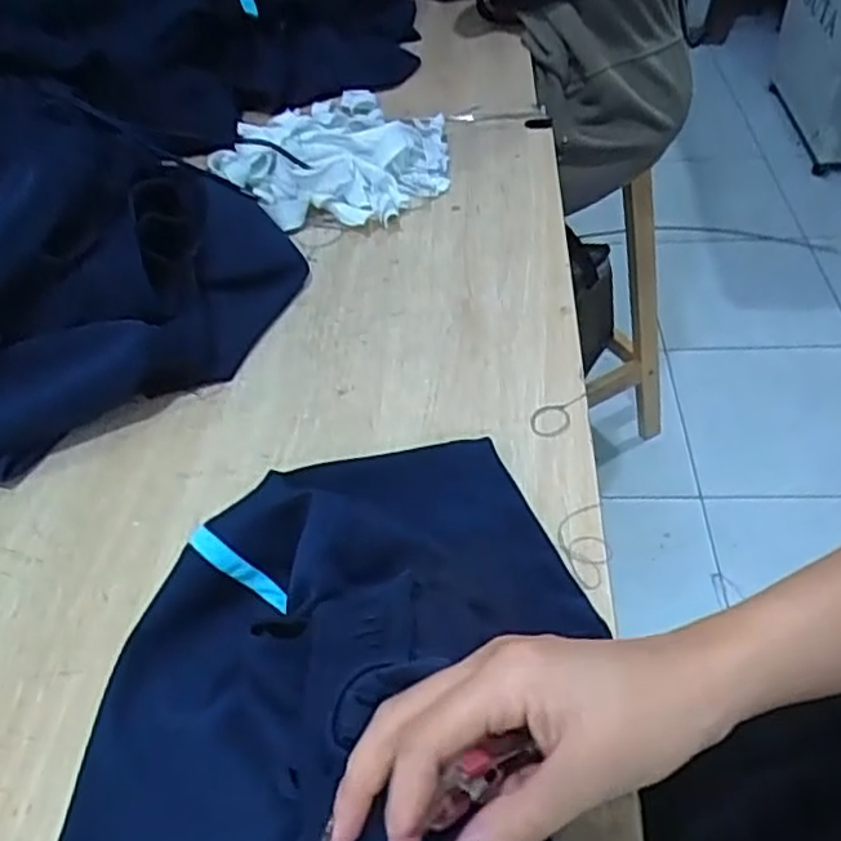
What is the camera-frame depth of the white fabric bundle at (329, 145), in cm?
71.1
